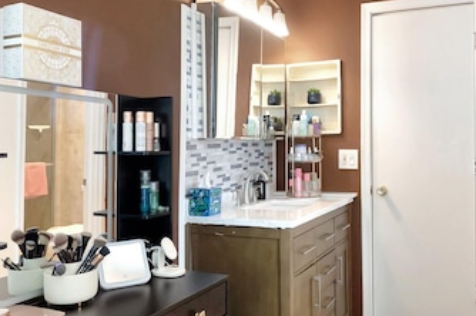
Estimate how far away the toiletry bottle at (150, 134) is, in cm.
191.4
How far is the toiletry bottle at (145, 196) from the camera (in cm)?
194.5
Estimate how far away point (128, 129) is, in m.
1.879
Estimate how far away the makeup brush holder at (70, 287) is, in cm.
143.6
